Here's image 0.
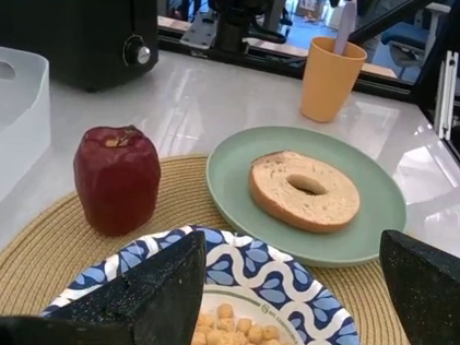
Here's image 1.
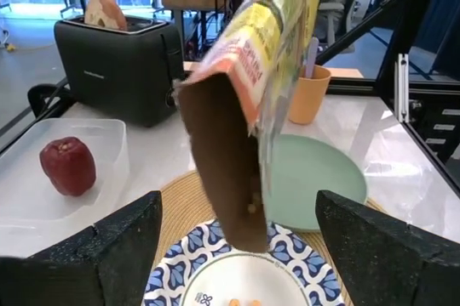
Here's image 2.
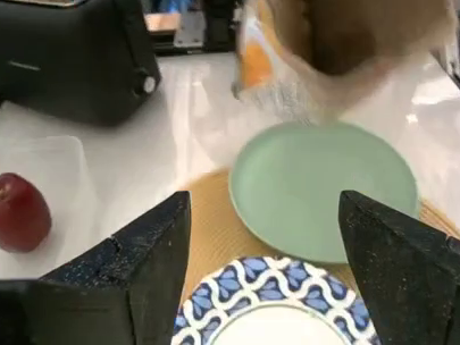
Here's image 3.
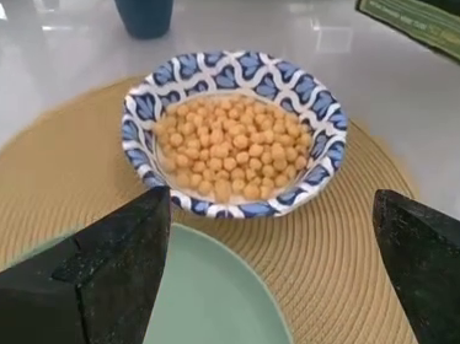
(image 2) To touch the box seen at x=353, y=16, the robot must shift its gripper 3 cm right, 5 cm up and 2 cm forward.
